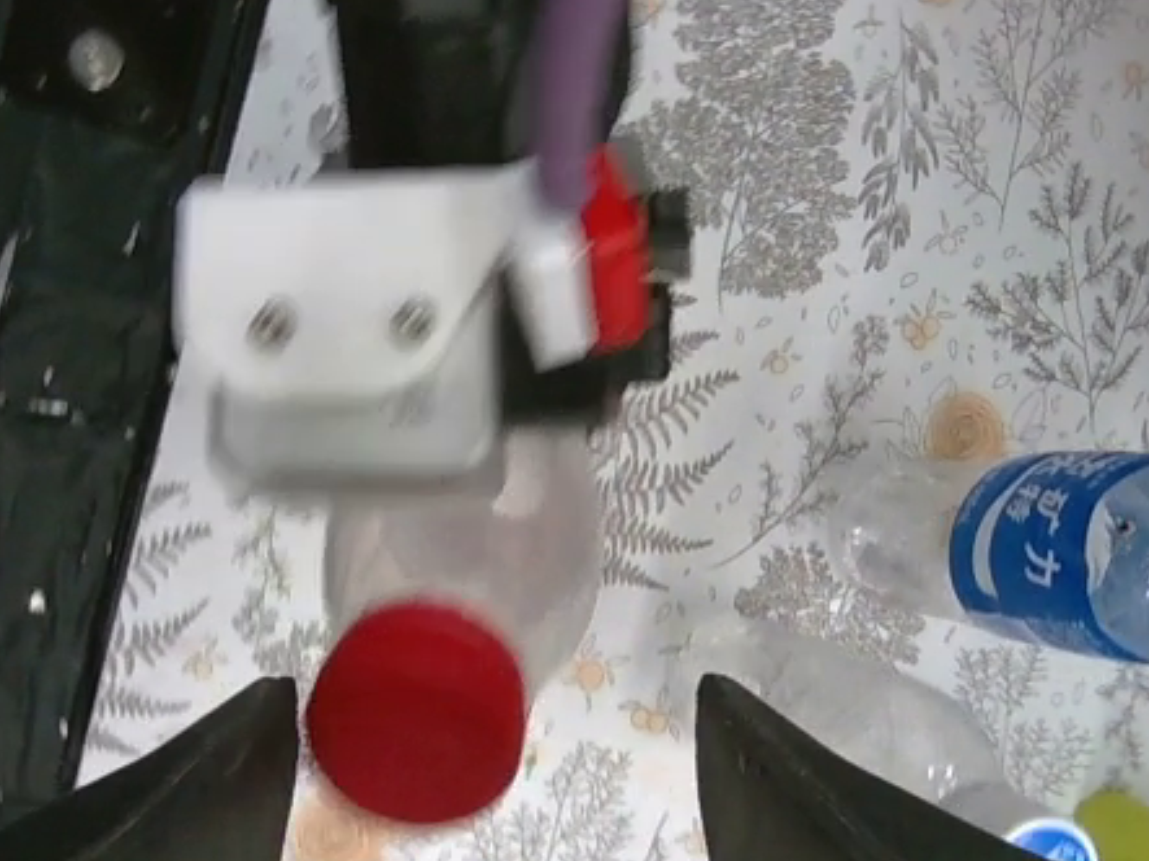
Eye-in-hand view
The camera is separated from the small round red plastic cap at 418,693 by 14 cm.
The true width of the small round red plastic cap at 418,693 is 3 cm.
